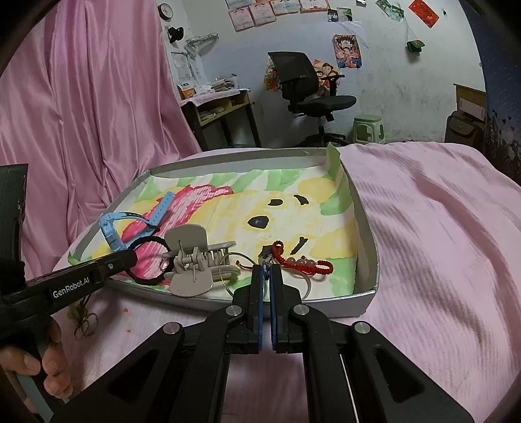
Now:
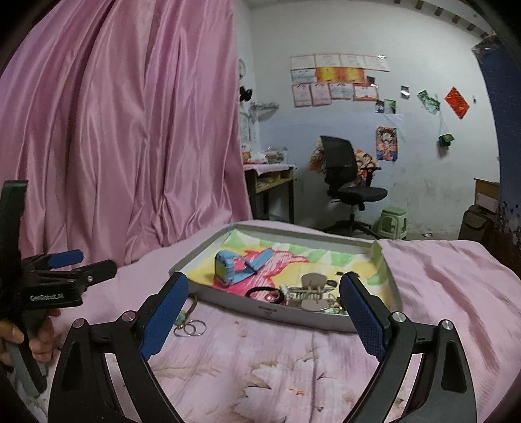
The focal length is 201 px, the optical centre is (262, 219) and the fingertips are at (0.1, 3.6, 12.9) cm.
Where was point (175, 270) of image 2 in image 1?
[73, 253]
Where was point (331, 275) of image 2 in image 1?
[260, 208]
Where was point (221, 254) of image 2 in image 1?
[100, 222]
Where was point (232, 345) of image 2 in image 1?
[118, 344]
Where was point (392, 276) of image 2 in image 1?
[358, 195]
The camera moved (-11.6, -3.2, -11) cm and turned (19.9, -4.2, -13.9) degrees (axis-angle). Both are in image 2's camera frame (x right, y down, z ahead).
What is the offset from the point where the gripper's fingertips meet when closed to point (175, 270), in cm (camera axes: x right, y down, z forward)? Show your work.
Same point in image 1: (73, 253)
Lens distortion: too large to triangulate
Estimated depth ≈ 29.3 cm
Right of the camera ≈ -14.0 cm
Down from the camera ≈ 8.1 cm
From the fingertips = (right, down, depth) - fingertips = (-14.0, 8.1, 29.3) - (0.1, 3.6, 12.9) = (-14.1, 4.5, 16.4) cm
Would the fingertips close on that exact spot? no
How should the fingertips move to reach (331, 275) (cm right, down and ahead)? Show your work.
Same point in image 1: (260, 208)
Lens distortion: too large to triangulate
Estimated depth ≈ 33.8 cm
Right of the camera ≈ 12.5 cm
Down from the camera ≈ 10.2 cm
From the fingertips = (right, down, depth) - fingertips = (12.5, 10.2, 33.8) - (0.1, 3.6, 12.9) = (12.4, 6.6, 20.9) cm
Would the fingertips close on that exact spot? no
